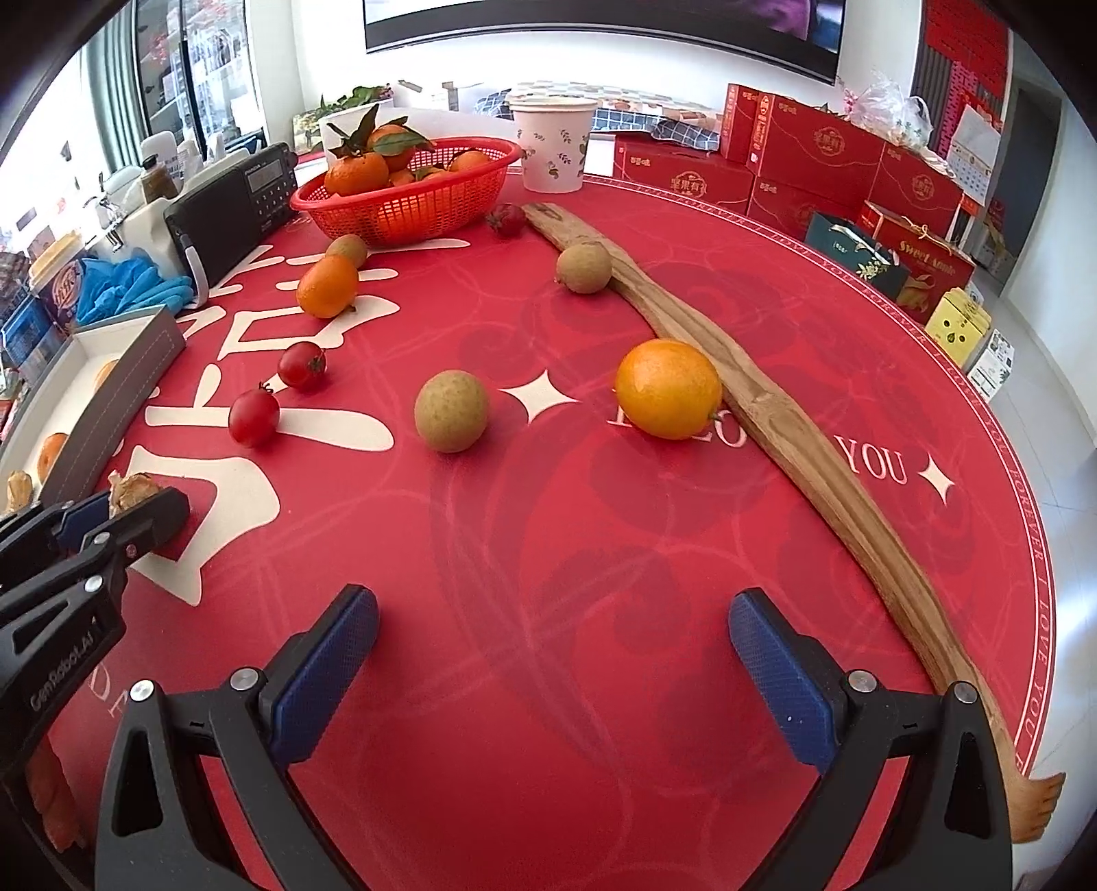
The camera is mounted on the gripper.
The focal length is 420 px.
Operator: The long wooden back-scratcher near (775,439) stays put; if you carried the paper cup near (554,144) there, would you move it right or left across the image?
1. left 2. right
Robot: 2. right
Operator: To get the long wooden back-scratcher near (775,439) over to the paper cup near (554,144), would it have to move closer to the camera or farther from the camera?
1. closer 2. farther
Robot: 2. farther
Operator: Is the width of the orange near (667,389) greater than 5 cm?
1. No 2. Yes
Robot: 1. No
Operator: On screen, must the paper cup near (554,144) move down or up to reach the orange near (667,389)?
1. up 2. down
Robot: 2. down
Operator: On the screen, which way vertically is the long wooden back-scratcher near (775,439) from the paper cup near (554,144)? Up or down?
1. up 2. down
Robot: 2. down
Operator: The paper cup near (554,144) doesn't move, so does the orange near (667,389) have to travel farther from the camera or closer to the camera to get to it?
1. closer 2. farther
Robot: 2. farther
